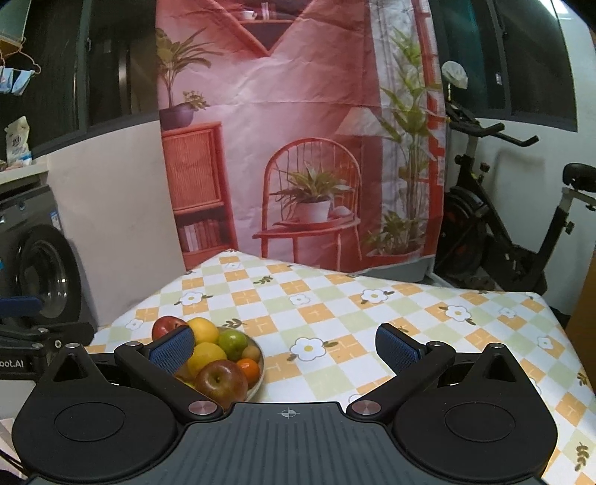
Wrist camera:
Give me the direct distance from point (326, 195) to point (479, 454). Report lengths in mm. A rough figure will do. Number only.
1088
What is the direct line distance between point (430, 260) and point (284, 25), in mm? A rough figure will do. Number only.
1335
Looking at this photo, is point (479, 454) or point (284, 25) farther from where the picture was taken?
point (284, 25)
